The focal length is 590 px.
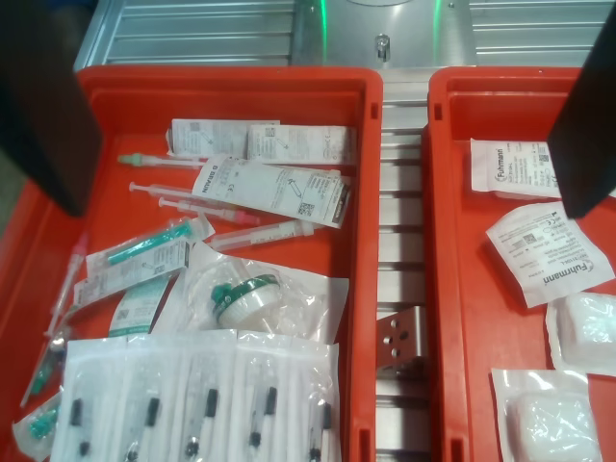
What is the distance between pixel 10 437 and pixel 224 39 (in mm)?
483

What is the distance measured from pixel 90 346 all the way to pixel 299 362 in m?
0.150

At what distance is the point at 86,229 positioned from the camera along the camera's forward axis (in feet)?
1.829

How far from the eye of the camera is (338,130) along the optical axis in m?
0.583

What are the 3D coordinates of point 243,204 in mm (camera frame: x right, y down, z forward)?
(-59, -19, 538)

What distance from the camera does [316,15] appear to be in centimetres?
71.3

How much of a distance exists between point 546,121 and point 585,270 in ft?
0.528

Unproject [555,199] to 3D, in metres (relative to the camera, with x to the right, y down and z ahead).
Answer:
(0.218, -0.022, 0.522)

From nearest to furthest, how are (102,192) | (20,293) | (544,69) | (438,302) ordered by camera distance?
1. (438,302)
2. (20,293)
3. (544,69)
4. (102,192)

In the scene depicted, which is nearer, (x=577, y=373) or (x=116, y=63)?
(x=577, y=373)

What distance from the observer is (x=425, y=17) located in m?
0.695

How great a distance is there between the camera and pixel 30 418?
0.446m

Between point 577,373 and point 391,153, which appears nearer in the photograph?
point 577,373

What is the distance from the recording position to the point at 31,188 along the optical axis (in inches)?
19.90

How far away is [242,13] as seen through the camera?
73.6 cm

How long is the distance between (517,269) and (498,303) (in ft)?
0.110

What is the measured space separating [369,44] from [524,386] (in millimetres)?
414

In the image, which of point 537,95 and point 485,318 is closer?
point 485,318

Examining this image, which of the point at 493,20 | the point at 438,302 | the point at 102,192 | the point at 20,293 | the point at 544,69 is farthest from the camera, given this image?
the point at 493,20

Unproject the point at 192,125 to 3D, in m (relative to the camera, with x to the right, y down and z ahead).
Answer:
(-0.117, -0.100, 0.595)

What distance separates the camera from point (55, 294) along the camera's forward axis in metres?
0.511

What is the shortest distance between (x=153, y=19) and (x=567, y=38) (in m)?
0.493

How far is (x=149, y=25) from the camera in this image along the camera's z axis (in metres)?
0.738
